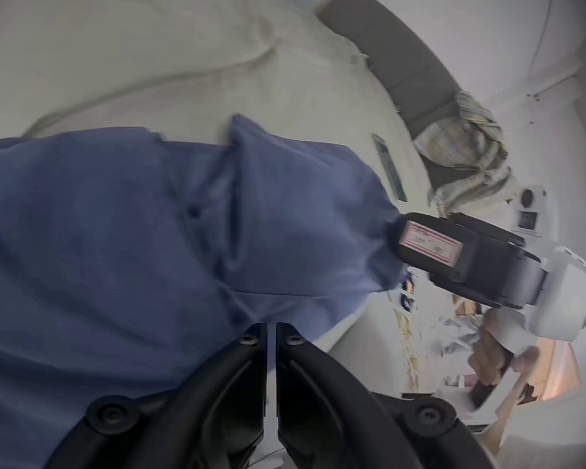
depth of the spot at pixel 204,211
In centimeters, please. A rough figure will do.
Maybe 12 cm.

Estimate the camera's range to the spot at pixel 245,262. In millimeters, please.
130 mm from the camera.

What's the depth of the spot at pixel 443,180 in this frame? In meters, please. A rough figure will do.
Somewhere near 0.61 m.

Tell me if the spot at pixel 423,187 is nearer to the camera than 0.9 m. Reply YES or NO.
YES

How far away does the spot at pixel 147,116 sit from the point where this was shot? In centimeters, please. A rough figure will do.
The depth is 11 cm.

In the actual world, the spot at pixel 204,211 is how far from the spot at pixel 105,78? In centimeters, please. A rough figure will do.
Estimated: 13 cm.

